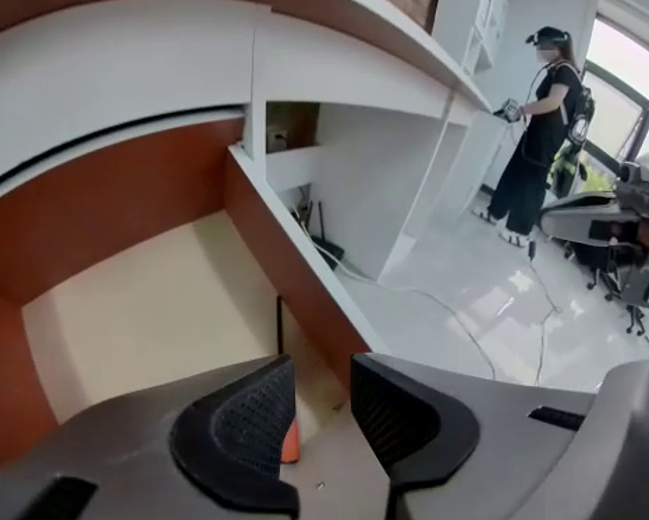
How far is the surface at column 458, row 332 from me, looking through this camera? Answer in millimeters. 773 millimeters
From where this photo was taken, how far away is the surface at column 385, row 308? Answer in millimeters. 804 millimeters
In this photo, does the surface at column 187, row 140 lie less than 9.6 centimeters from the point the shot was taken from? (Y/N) N
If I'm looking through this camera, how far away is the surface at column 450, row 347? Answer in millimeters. 722 millimeters
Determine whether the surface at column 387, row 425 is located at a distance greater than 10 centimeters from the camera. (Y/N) N
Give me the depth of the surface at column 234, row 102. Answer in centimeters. 12.7 centimeters
